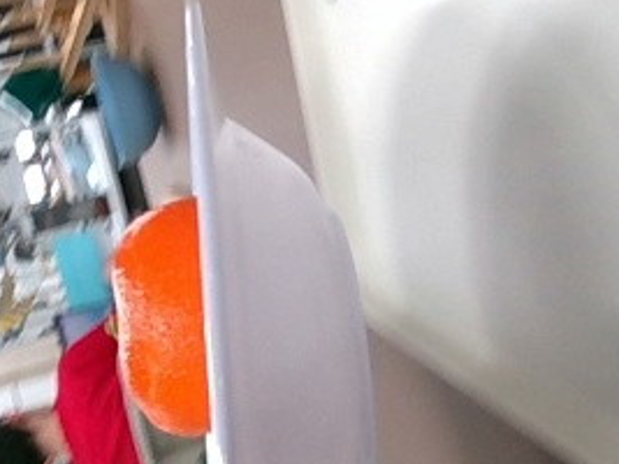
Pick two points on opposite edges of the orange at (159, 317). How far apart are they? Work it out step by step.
Real size ≈ 5.4 cm
Endpoints: (152, 212), (167, 430)
Size in the image = sqrt((167 - 152)^2 + (430 - 212)^2) = 219 px
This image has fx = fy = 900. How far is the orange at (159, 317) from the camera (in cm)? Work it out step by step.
Distance = focal length * real size / size in the image = 900 * 5.4 / 219 = 22.2 cm
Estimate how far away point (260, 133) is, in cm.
61.1
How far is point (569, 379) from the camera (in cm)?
29.5
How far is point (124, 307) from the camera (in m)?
0.224
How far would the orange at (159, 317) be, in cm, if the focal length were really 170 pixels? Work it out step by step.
Distance = focal length * real size / size in the image = 170 * 5.4 / 219 = 4.2 cm
